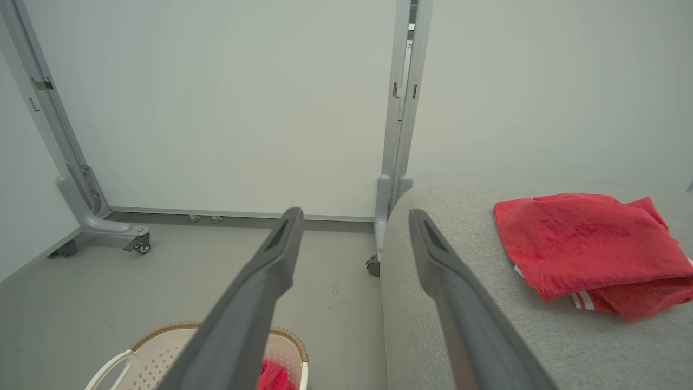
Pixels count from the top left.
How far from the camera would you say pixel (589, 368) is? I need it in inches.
8.2 in
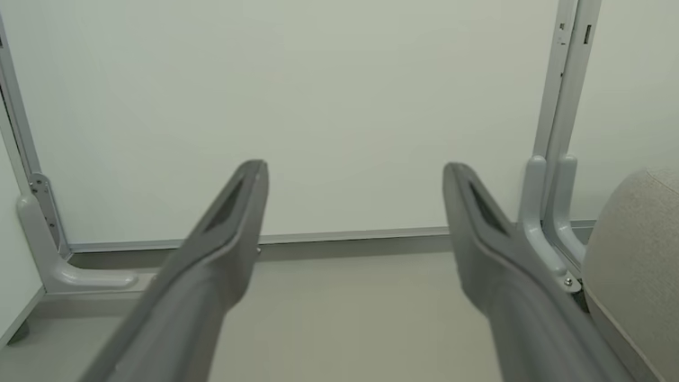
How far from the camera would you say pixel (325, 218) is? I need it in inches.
35.9 in
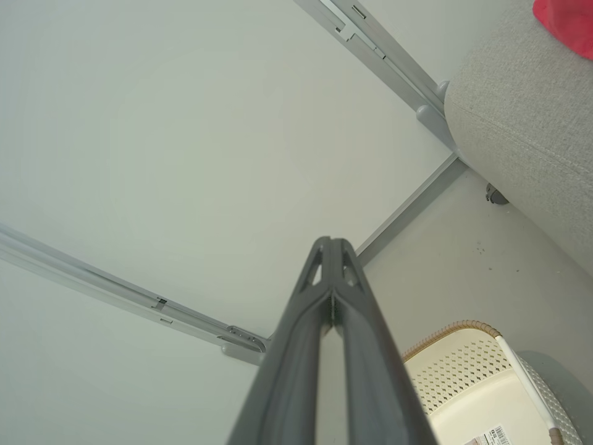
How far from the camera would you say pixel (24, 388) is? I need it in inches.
27.1 in
